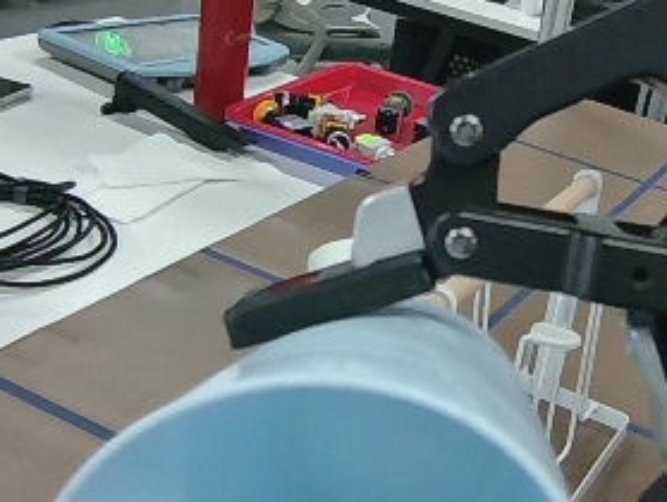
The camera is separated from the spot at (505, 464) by 9 in.
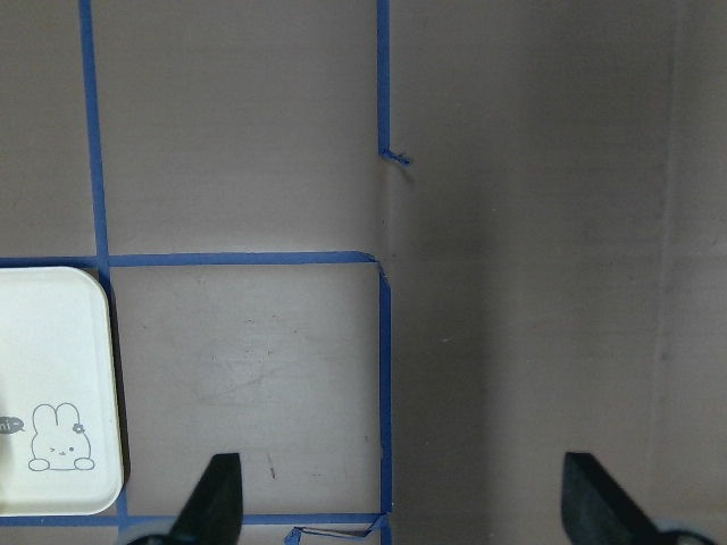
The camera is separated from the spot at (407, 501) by 19 in.
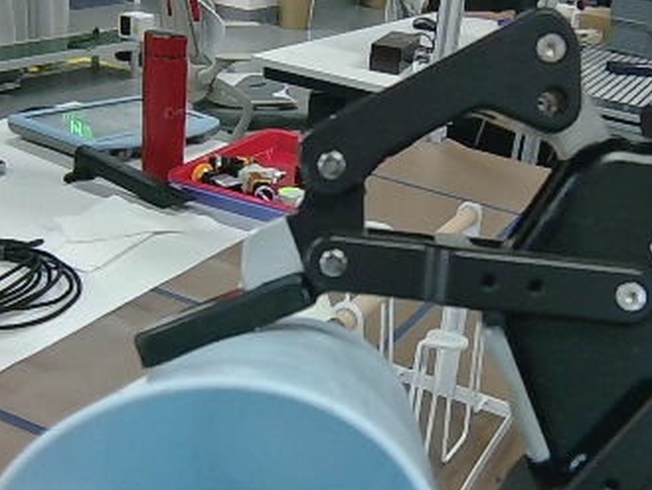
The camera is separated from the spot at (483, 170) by 55 in.
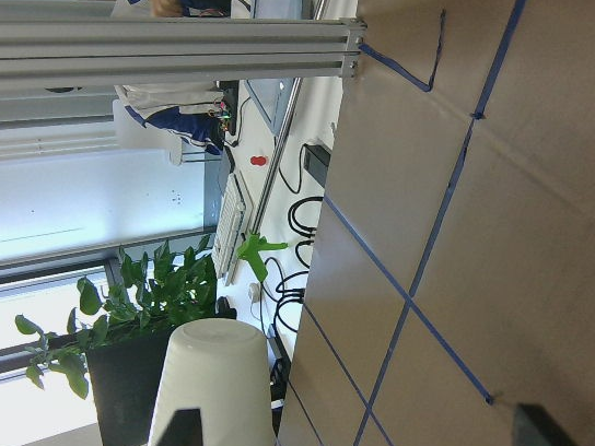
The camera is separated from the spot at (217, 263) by 65 in.
